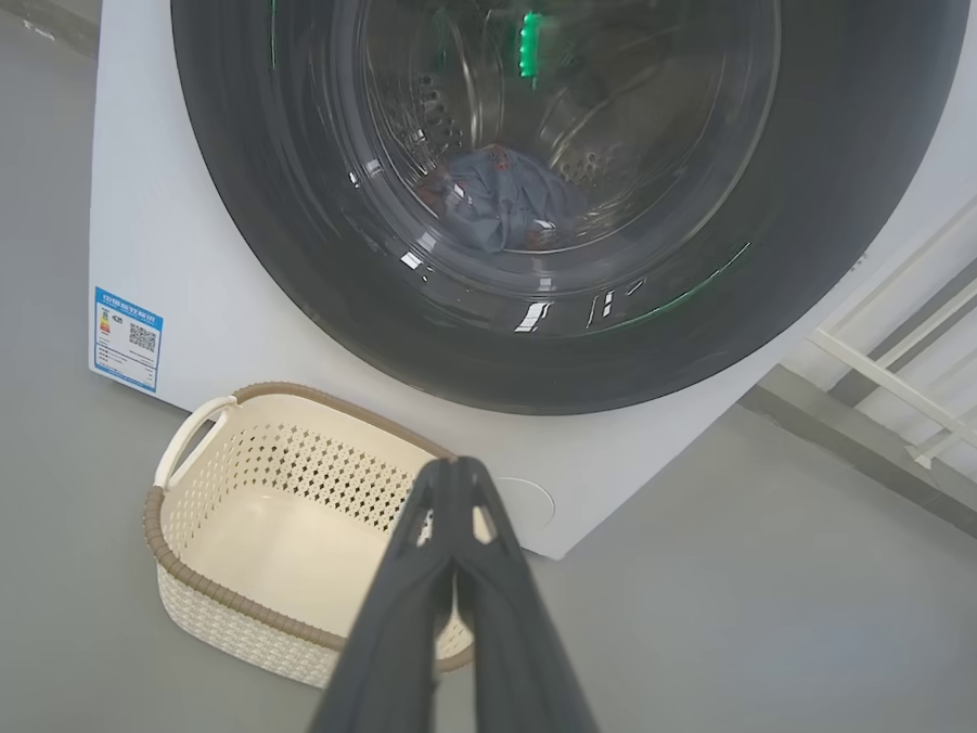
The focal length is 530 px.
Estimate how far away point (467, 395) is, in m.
0.473
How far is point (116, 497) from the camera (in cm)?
50.2
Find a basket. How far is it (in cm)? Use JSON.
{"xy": [273, 513], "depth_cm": 57.1}
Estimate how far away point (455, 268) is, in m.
0.466
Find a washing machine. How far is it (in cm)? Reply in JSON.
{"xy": [499, 215], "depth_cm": 51.0}
